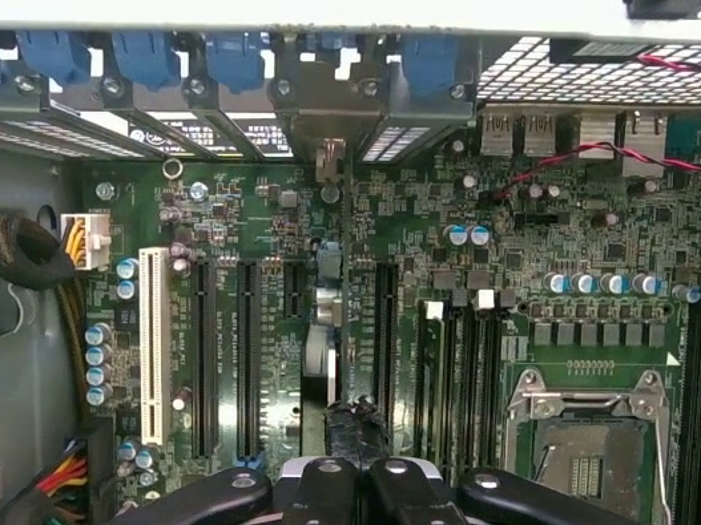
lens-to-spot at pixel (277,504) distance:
97 millimeters
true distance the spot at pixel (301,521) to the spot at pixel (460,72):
100 millimeters
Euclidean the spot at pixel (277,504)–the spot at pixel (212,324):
145 millimeters
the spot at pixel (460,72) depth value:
123 millimeters
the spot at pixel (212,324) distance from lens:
233 millimeters
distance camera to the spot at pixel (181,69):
118 millimeters
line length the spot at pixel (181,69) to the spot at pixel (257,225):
117 millimeters
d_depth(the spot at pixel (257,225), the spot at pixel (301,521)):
147 millimeters
